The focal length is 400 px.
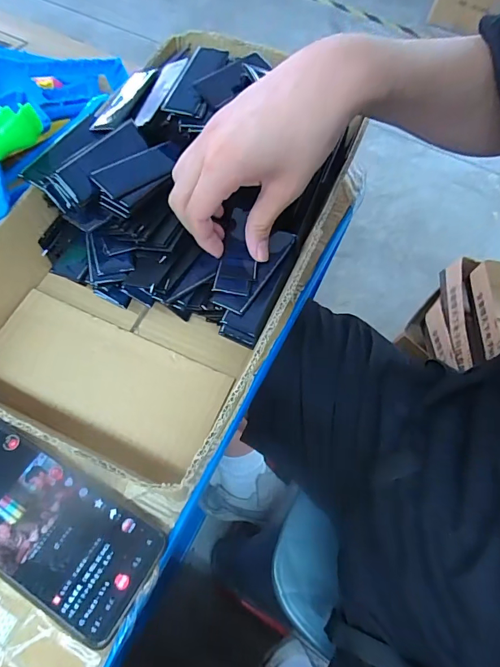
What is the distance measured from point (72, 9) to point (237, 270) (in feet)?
8.575

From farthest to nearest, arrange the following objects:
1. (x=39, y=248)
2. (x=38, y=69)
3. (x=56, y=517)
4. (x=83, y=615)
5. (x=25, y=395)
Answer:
1. (x=38, y=69)
2. (x=39, y=248)
3. (x=25, y=395)
4. (x=56, y=517)
5. (x=83, y=615)

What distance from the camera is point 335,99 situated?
261mm

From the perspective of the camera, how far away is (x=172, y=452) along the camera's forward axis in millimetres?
293

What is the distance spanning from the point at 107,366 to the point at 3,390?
3.28 inches

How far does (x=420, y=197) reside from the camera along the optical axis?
169.2cm

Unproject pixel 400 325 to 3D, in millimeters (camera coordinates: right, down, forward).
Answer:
(529, -26, 1505)

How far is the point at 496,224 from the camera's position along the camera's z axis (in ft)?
5.692

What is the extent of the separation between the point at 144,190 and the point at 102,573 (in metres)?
0.283

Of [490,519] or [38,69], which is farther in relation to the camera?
[38,69]

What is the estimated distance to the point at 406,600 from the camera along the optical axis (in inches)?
14.00

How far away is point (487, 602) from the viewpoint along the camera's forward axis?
11.89 inches

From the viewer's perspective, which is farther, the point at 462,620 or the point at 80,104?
the point at 80,104

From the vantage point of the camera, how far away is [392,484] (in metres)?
0.381

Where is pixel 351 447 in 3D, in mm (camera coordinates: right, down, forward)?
(112, 130, 464)

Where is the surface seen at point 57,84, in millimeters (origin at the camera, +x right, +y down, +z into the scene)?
(-210, -269, 434)

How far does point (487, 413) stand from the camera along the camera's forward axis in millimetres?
353

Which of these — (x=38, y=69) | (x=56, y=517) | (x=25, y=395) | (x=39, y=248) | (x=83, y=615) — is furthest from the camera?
(x=38, y=69)

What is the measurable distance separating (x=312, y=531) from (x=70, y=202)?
0.491m

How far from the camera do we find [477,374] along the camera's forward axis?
417 mm

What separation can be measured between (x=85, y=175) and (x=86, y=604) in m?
0.303

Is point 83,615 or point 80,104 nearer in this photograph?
point 83,615

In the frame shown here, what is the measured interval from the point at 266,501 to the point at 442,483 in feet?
1.395
